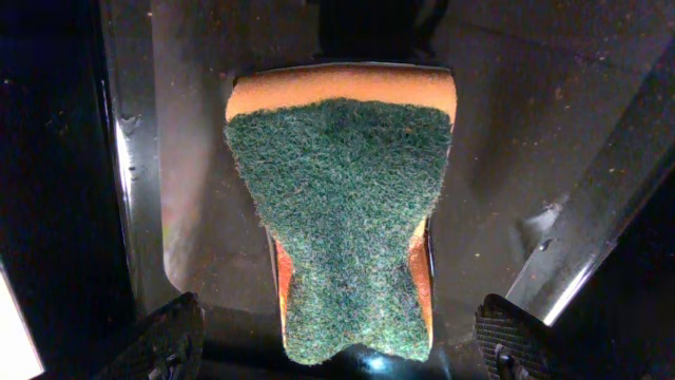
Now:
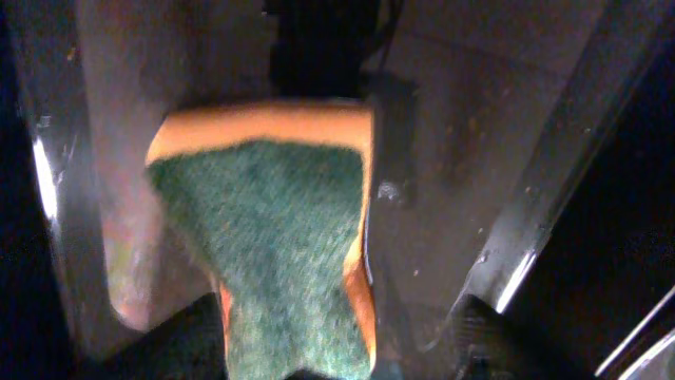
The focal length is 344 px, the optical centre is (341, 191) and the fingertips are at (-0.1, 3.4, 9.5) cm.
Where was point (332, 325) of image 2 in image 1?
[395, 300]
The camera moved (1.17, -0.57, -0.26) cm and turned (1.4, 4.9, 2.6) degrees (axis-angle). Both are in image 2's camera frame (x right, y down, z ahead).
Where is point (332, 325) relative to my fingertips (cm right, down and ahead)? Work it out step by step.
Same point in image 1: (395, 300)
Lens distortion: small
Corrected for the turn = (395, 300) rotated by (-1.4, -4.9, -2.6) degrees = (371, 306)
Parallax in x = 371 - 332 = 39 px
Pixels from centre = 371 - 341 = 30 px
Depth = (focal length * move right - pixels from centre * move ahead) / parallax = (344 * 1.17 - 30 * (-0.26)) / 39 = (402.48 - (-7.8)) / 39 = 410.28 / 39 = 10.5 cm
Right of the camera = (x - centre x) * depth / focal length = (332 - 341) * 10.5 / 344 = -0.3 cm
Down from the camera = (y - centre y) * depth / focal length = (325 - 191) * 10.5 / 344 = 4.1 cm
From the fingertips = (right, down, depth) - fingertips = (-0.3, 4.1, 10.5) - (-0.1, 3.4, 9.5) = (-0.2, 0.7, 1.0) cm
Would the fingertips close on that exact spot? maybe
